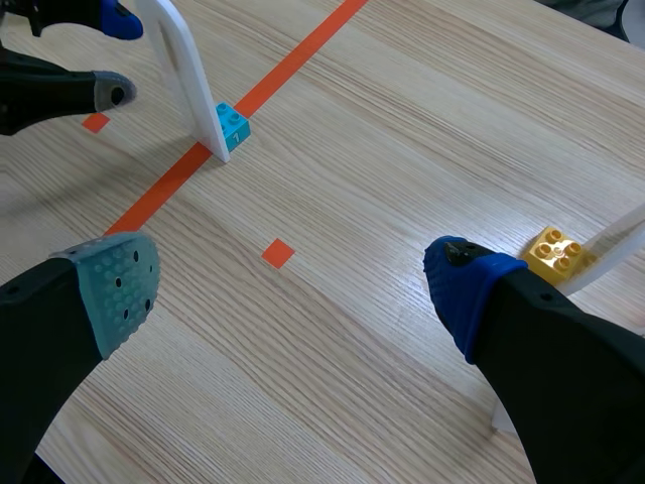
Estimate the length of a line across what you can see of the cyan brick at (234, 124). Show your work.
Physical span ≈ 3.4 cm
Edge pixels: (229, 106), (240, 143)
Span in pixels = √((240 − 229)² + (143 − 106)²) = 39 px
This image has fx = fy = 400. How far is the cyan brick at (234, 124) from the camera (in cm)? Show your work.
Depth = focal length × physical span ÷ span in pixels = 400 × 3.4 ÷ 39 = 34.9 cm
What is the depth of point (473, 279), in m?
0.10
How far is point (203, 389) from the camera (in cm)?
27.9
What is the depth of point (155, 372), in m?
0.28
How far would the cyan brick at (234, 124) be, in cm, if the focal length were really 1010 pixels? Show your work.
Depth = focal length × physical span ÷ span in pixels = 1010 × 3.4 ÷ 39 = 88.1 cm
